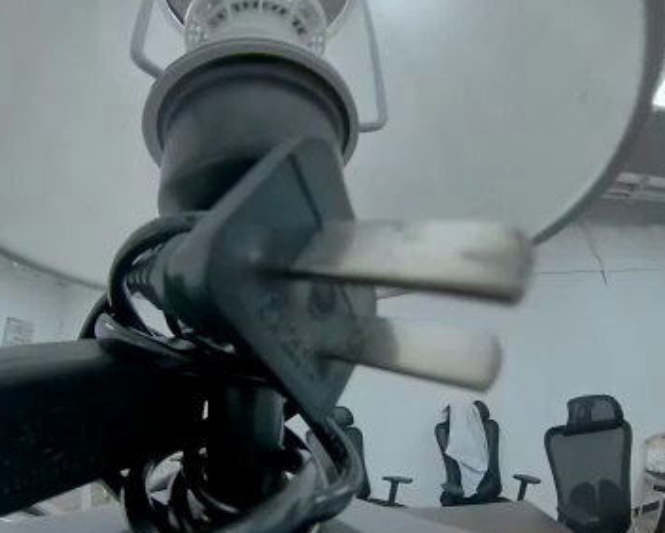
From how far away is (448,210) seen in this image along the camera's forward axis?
2676 millimetres

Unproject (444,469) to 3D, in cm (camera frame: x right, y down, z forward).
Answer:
(93.7, 143.7, 181.4)

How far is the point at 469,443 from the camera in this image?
1773 mm

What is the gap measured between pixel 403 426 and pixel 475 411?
554 millimetres

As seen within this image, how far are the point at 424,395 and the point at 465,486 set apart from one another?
2.417 ft

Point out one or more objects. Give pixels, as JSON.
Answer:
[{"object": "white-shaded brass lamp", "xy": [235, 127]}]

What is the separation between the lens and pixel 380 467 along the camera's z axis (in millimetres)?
1897

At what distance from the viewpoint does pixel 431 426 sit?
1.996 meters

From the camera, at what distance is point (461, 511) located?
83.7 centimetres

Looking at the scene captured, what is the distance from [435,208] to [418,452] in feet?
6.704

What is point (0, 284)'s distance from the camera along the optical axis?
2387mm

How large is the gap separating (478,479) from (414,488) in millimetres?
482

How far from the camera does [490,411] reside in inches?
77.65

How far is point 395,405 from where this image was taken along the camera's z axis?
6.945 feet

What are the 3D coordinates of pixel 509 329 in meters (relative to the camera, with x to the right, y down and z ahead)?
(1.453, 0.436, 2.236)
